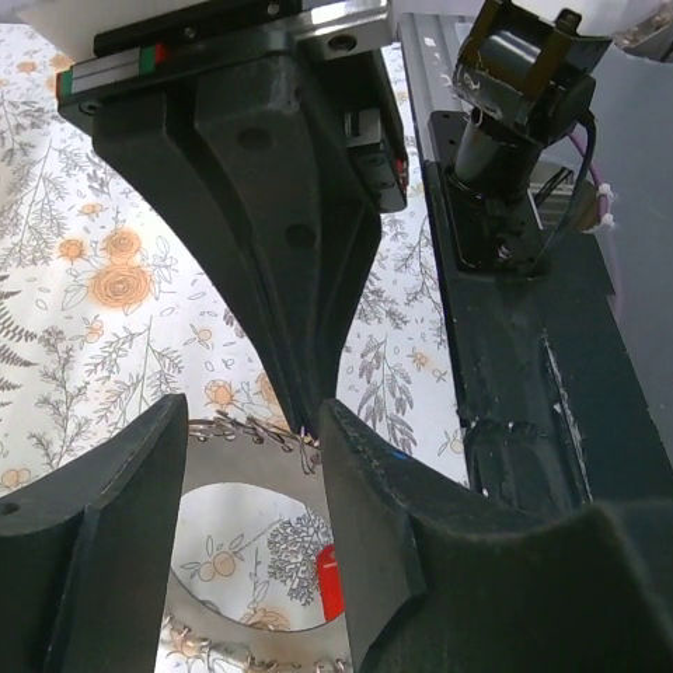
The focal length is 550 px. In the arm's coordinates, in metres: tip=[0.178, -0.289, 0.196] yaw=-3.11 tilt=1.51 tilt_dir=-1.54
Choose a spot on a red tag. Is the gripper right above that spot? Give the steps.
Red tag: pixel (325, 571)
Where the gripper would land: (250, 571)
Offset right in the picture ≈ 0.040 m
Offset up in the picture ≈ 0.001 m
Picture right, in the arm's axes = (cos(yaw), sin(yaw)) = (cos(-3.11), sin(-3.11)) = (-1.000, -0.032)
Picture up, in the arm's axes = (-sin(yaw), cos(yaw)) = (0.032, -1.000)
Move = offset right * picture right + offset up * picture up = 0.040 * (-1.000, -0.032) + 0.001 * (0.032, -1.000) = (-0.040, -0.002) m
New position = tip + move = (0.178, -0.289) + (-0.040, -0.002) = (0.138, -0.291) m
Distance to move = sqrt((-0.040)^2 + (-0.002)^2) = 0.040 m
Lined up (within 0.02 m)? 0.040 >= 0.02, so no
